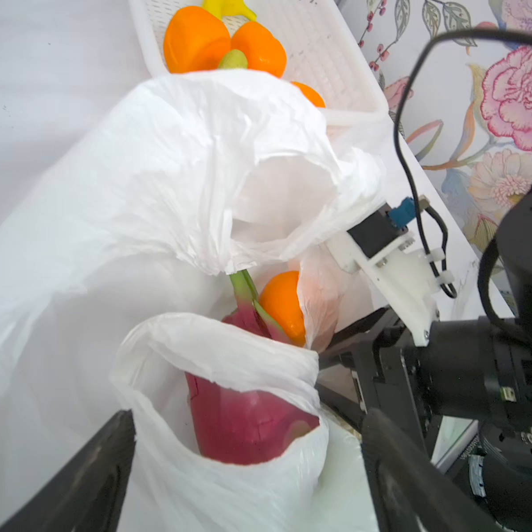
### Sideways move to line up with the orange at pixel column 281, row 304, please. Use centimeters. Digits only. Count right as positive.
2.9

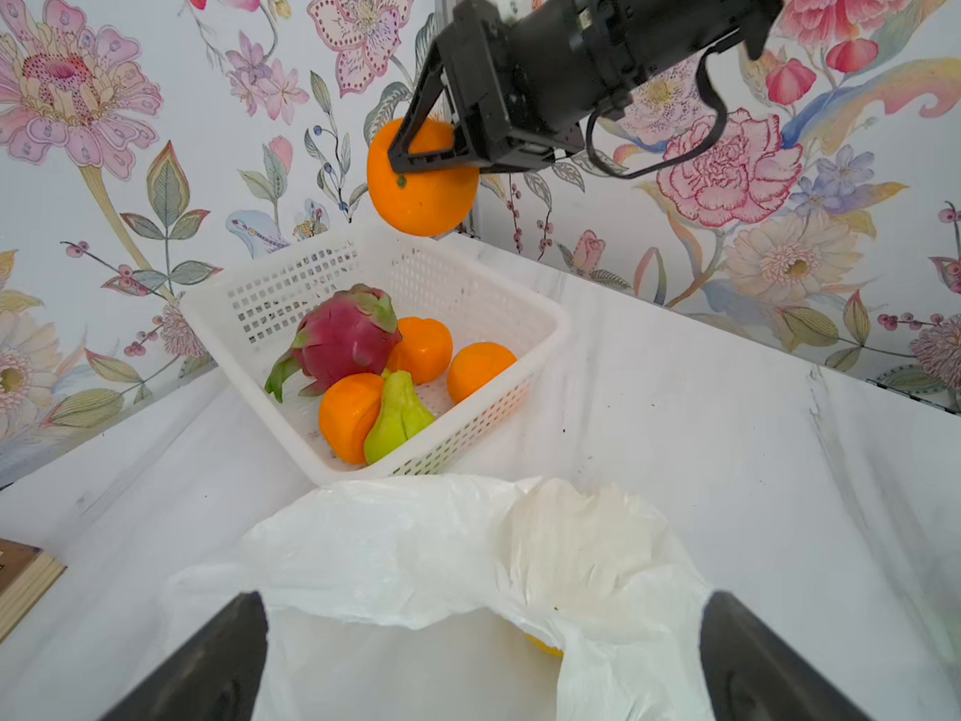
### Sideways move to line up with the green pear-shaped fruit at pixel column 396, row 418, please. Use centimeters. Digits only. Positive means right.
-7.0

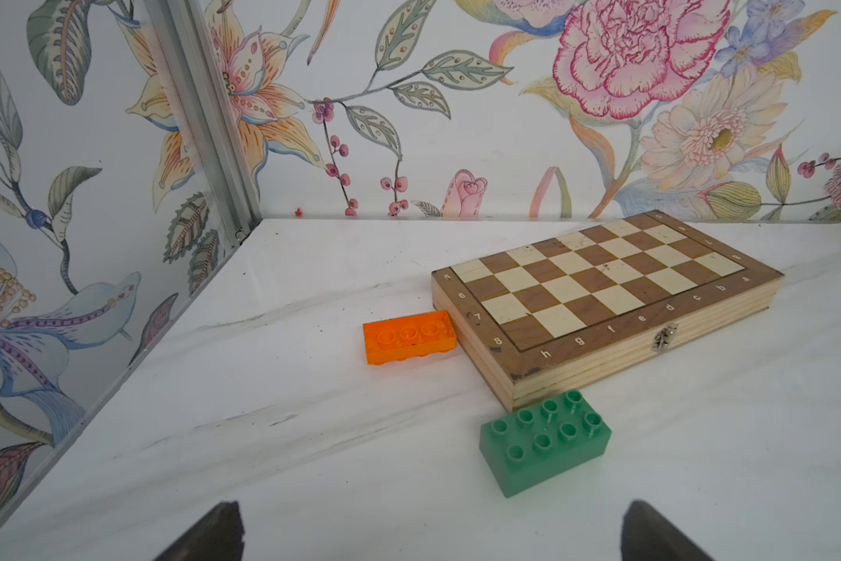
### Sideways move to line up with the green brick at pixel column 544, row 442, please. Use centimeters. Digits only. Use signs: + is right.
6.1

